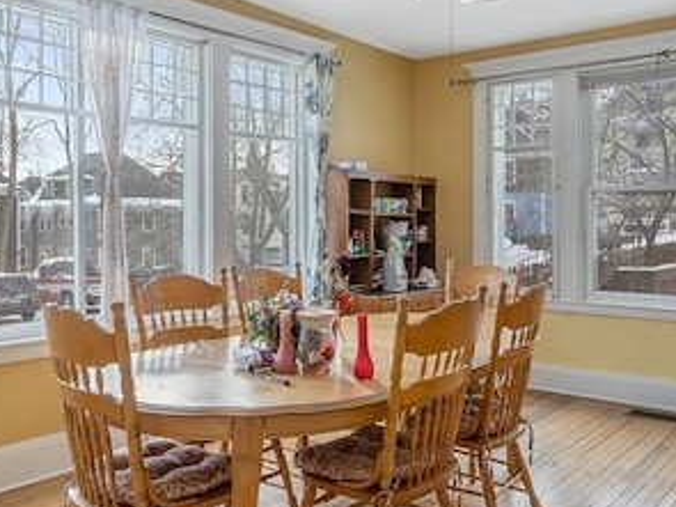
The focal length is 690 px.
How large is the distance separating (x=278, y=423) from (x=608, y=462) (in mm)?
2421

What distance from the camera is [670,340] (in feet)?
15.4

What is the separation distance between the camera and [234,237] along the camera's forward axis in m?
4.59

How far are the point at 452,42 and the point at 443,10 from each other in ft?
2.80

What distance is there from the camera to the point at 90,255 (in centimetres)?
386

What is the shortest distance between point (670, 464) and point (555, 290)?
6.14 ft

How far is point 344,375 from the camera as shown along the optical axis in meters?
2.38

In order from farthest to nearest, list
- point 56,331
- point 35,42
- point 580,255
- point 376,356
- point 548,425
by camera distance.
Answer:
point 580,255 > point 548,425 > point 35,42 > point 376,356 > point 56,331

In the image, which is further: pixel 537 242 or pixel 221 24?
pixel 537 242

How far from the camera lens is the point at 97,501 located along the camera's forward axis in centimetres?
211

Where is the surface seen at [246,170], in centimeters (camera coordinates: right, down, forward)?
(-60, -55, 471)

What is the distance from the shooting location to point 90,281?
3854 mm

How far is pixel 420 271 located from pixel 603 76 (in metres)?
2.12

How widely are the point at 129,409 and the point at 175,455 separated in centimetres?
51

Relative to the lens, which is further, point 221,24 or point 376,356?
point 221,24

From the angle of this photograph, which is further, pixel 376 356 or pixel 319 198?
pixel 319 198

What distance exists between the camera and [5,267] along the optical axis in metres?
3.56

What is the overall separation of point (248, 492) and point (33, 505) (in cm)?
171

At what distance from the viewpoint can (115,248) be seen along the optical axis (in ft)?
12.6

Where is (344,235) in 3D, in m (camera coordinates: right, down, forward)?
(0.07, -0.13, 5.08)

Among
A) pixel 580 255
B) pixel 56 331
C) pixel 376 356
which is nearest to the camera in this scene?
pixel 56 331

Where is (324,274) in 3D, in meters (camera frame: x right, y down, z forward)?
(-0.08, 0.15, 4.95)

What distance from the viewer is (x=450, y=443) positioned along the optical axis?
2375 mm
